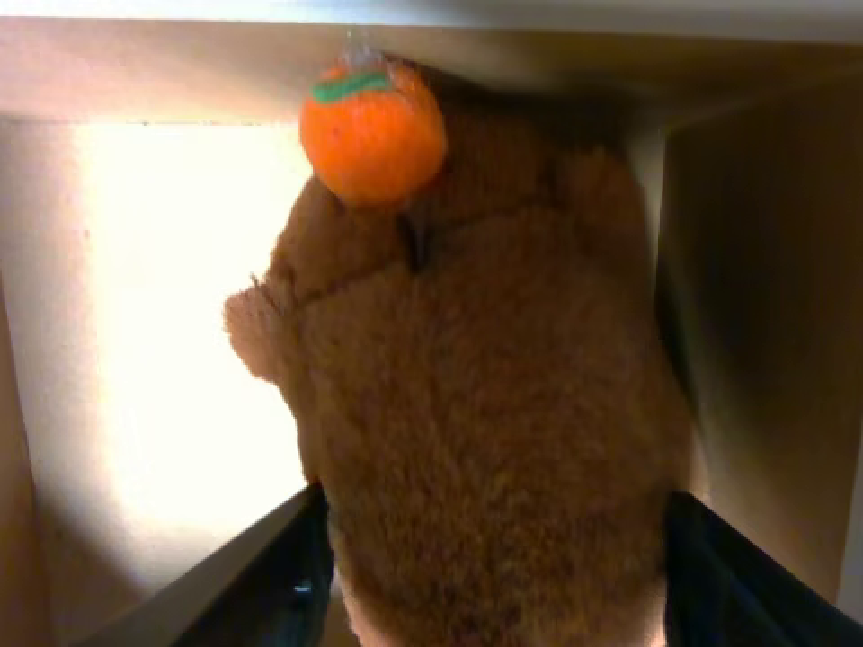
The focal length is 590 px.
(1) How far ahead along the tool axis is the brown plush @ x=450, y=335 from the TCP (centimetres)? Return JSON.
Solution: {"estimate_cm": 0.7}
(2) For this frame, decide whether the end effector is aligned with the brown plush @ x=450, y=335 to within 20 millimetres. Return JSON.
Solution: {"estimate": false}
